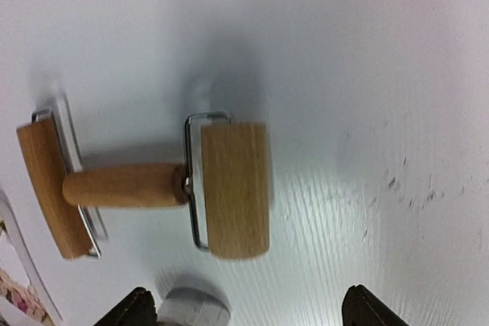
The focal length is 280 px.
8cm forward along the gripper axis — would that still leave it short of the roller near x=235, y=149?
no
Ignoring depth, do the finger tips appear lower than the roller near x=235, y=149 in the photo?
yes
